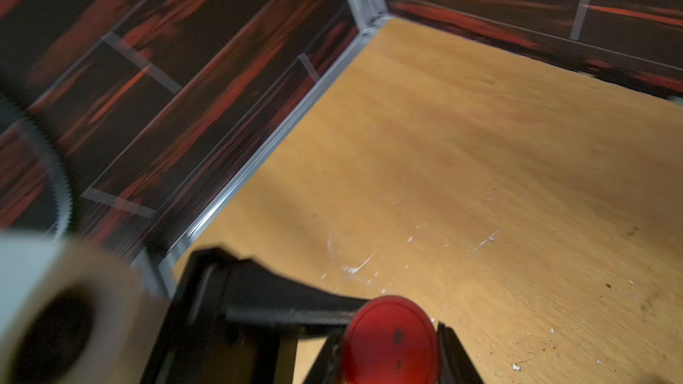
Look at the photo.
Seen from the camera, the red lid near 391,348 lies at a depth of 8.5 centimetres.
